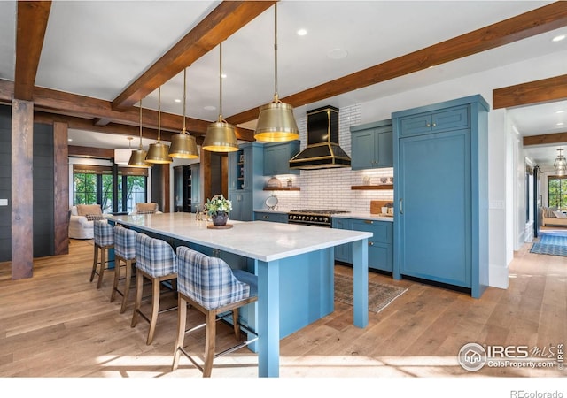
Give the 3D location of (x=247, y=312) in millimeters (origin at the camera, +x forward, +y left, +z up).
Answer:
(2312, 293, -929)

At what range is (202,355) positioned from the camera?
7.06 feet

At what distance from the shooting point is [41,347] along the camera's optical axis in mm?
2273

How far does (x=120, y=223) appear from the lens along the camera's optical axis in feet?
13.1

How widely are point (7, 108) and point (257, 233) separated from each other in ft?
17.6

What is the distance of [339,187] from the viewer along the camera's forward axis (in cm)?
531

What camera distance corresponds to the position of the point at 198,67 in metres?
3.64

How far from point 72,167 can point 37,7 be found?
9541mm

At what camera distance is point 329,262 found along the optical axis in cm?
278

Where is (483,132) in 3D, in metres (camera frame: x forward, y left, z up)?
(3.46, -2.44, 0.82)

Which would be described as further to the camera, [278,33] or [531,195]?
[531,195]

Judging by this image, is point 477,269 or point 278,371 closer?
point 278,371

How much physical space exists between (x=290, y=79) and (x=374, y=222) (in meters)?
2.40

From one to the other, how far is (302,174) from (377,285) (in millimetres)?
2887

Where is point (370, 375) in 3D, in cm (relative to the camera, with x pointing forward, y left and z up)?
(191, -59, -119)

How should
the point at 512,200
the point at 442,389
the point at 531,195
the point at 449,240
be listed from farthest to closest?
the point at 531,195 → the point at 512,200 → the point at 449,240 → the point at 442,389

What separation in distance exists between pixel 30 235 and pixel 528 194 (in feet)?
38.8

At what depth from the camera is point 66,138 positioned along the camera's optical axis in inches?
226

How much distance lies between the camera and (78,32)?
2.79m

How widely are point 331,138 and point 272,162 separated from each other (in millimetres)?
1550

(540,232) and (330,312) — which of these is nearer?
(330,312)

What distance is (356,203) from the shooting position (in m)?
5.08

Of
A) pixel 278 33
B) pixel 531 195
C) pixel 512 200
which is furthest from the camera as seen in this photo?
pixel 531 195
